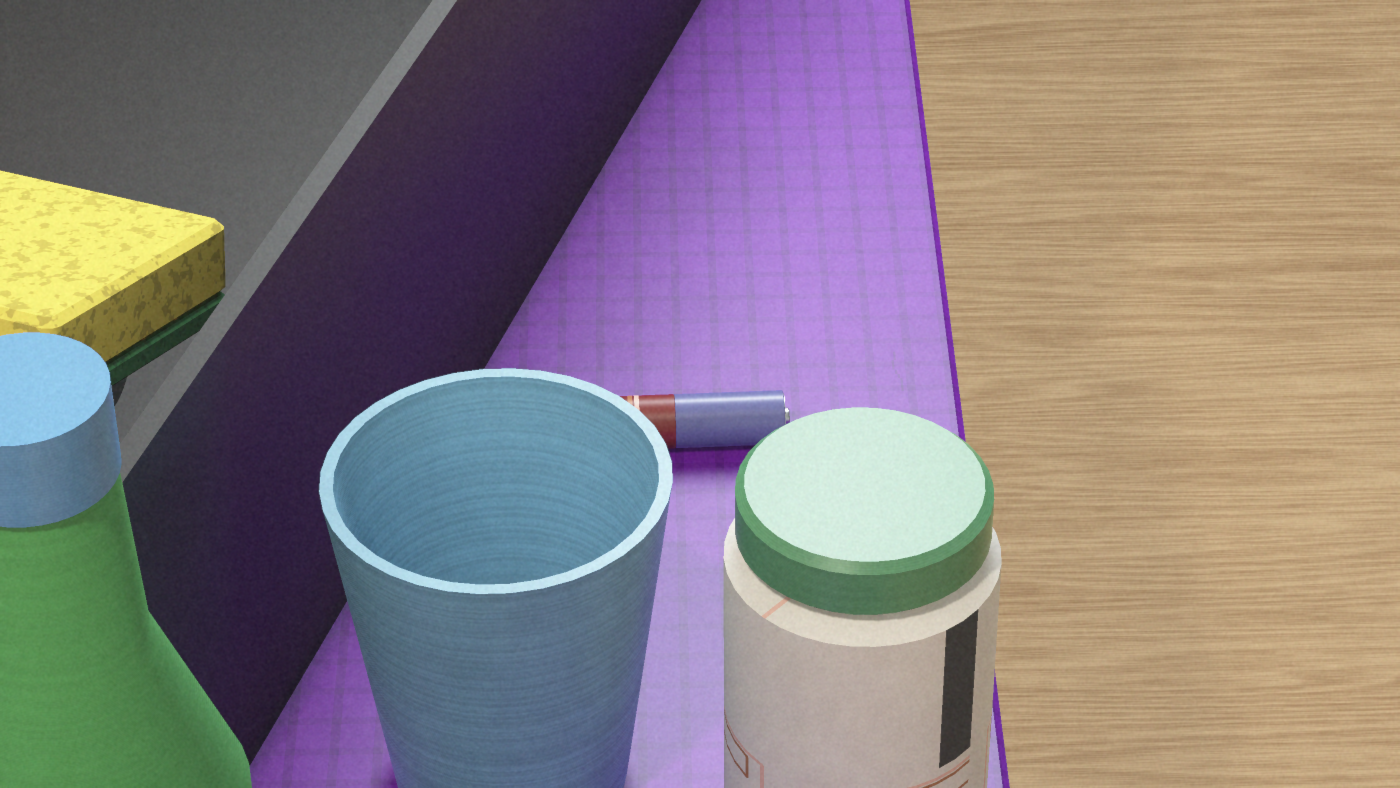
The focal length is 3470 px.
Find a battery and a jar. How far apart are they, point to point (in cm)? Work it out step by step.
Battery: pixel (713, 417), depth ≈ 90.8 cm
Jar: pixel (860, 607), depth ≈ 72.9 cm
Gap across the image ≈ 4.9 cm
Depth gap = 90.8 − 72.9 = 17.9 cm
Straight-line distance = √(gap across the image² + depth gap²) = √(4.9² + 17.9²) = 18.6 cm
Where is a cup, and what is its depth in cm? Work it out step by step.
Pixel: (501, 518)
Edge pixels: (341, 578), (656, 578)
Size in the image = 656 − 341 = 315 px
Actual size ≈ 6.9 cm
Depth = focal length × actual size / size in the image = 3470 × 6.9 / 315 = 76.0 cm
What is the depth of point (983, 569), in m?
0.747
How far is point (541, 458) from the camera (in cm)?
80.5
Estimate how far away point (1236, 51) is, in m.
2.625
